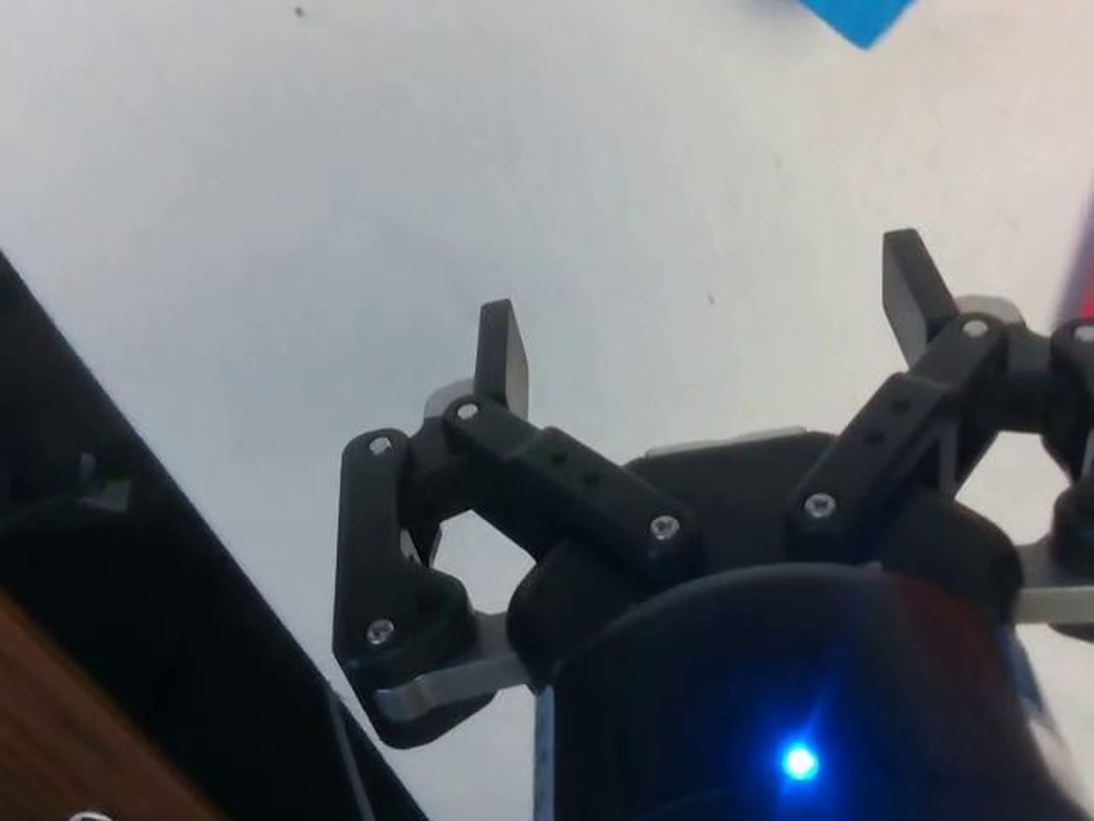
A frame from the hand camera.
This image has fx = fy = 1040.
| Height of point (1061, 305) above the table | 0.00 m |
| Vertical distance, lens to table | 0.37 m |
